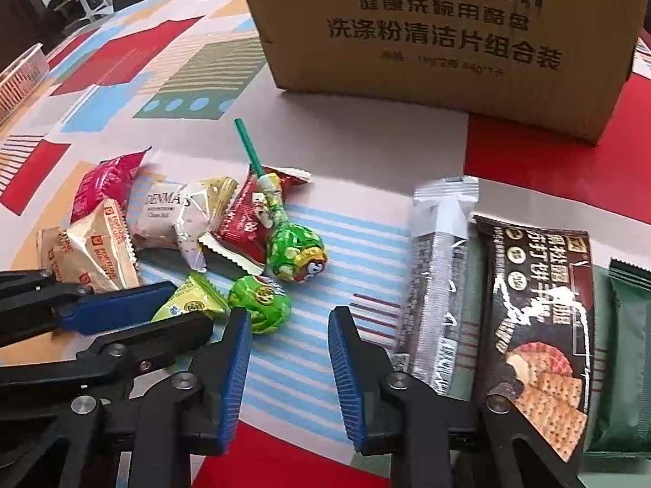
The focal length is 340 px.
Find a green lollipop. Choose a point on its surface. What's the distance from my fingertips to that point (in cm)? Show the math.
Where the fingertips would meet: pixel (290, 319), depth ≈ 12.9 cm
Green lollipop: pixel (261, 295), depth ≈ 13.0 cm
Forward = object depth − fingertip depth = 13.0 − 12.9 = 0.1 cm
Right of the fingertips ≈ -1.1 cm
Down from the fingertips ≈ -1.0 cm
Straight-line distance = √(forward² + right² + down²) = √(0.1² + (-1.1)² + (-1.0)²) = 1.5 cm
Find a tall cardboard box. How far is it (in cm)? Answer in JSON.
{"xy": [448, 11], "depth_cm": 13.1}
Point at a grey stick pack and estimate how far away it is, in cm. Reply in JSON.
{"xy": [437, 281], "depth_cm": 11.9}
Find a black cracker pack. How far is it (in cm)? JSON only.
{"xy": [537, 321], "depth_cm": 9.9}
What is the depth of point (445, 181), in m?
0.147
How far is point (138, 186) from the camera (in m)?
0.223
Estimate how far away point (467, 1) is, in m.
0.121
